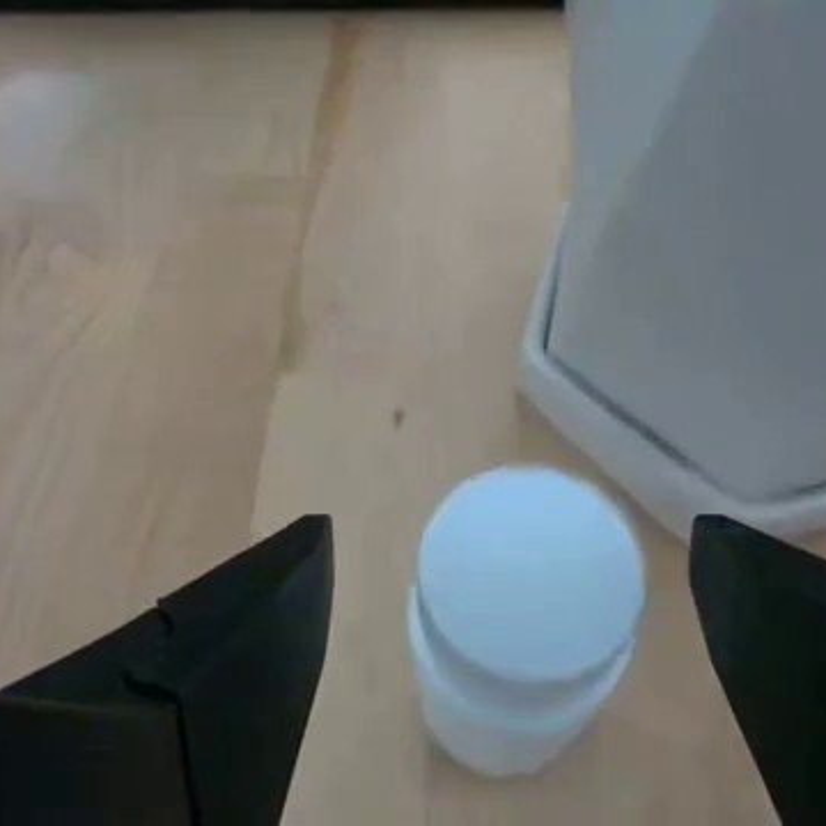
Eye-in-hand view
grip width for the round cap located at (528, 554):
35 mm.
